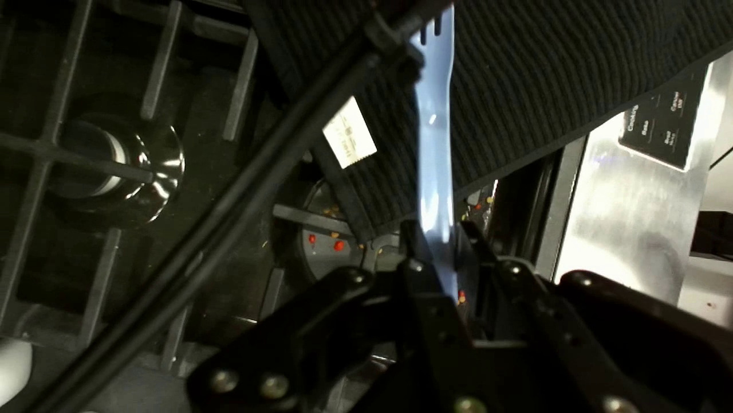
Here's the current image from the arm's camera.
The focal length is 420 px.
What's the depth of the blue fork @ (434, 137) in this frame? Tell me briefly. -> Around 17.5 centimetres.
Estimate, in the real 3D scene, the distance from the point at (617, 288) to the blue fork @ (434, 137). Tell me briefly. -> 8.8 centimetres or so.
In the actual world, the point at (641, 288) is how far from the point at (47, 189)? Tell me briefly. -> Around 47.2 centimetres, point to point.
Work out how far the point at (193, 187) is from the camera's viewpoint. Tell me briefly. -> 35.9 centimetres.
